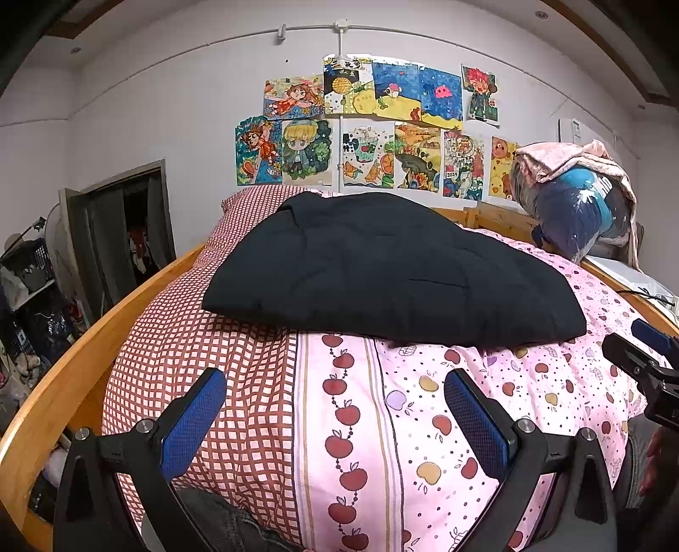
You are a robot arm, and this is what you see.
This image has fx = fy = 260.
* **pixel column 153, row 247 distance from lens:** 54.4 inches
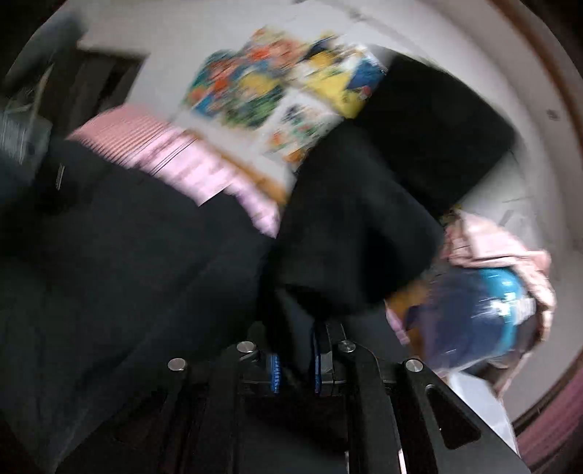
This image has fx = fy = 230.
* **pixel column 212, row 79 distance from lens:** 35.9 inches
